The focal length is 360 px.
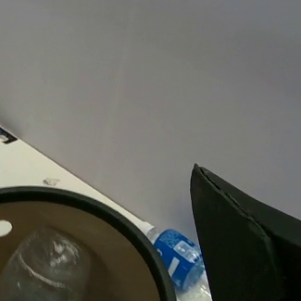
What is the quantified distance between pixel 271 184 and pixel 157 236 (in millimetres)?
210

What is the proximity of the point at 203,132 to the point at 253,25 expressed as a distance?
0.161m

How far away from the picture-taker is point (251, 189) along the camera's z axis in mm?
530

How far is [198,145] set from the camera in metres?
0.552

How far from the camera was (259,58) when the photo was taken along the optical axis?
0.465 meters

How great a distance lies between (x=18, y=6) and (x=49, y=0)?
0.088 metres

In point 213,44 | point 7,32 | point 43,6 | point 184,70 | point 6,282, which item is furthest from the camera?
point 7,32

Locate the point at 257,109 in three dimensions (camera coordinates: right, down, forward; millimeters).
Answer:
(138, -53, 488)

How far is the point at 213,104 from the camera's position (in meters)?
0.517

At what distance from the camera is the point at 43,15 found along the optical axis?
2.065ft

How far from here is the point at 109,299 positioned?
291mm

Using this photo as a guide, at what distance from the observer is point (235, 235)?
0.102 metres

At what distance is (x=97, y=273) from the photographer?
295 mm

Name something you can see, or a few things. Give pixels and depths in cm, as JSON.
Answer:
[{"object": "bottle", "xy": [38, 282], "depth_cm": 27.5}]

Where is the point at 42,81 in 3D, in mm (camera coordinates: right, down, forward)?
(-213, -135, 690)

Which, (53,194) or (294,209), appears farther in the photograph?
(294,209)

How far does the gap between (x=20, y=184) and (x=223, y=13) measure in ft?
1.499
